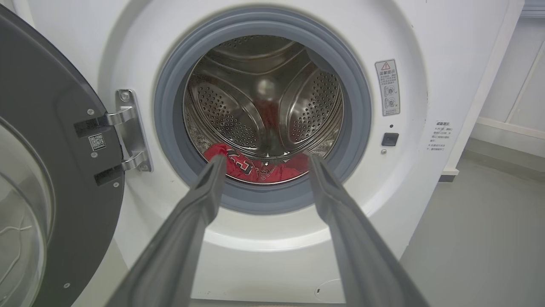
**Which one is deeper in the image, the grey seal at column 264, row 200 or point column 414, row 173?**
the grey seal at column 264, row 200

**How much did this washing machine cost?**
Can't tell from the photo.

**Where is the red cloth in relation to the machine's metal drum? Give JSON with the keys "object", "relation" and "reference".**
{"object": "red cloth", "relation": "in", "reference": "metal drum"}

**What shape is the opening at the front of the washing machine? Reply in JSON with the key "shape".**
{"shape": "round"}

